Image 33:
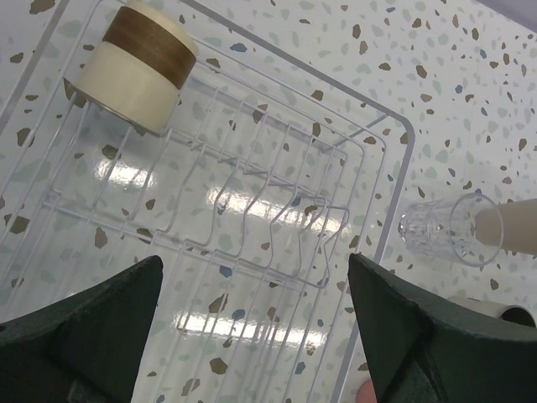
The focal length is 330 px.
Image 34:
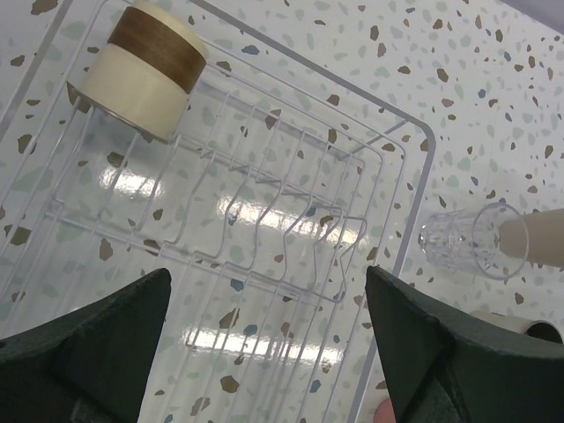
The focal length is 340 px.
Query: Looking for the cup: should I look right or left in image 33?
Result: Right.
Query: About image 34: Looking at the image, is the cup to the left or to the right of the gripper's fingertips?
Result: Right.
